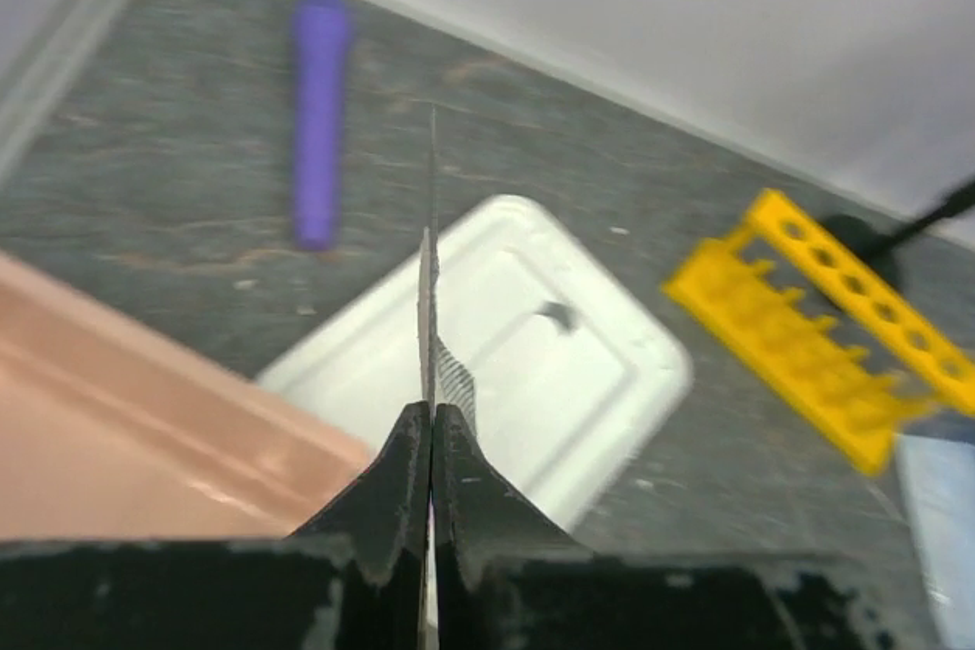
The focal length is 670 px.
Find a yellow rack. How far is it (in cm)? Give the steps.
Pixel: (850, 402)
Endpoints: (718, 238), (917, 417)
Apparent size = √((917 − 718)² + (417 − 238)²) = 268 px
True size ≈ 22.0 cm
Depth = focal length × true size / apparent size = 670 × 22.0 / 268 = 55.0 cm
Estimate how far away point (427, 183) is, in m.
0.565
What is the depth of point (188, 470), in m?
0.420
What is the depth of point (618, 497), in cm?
50.0
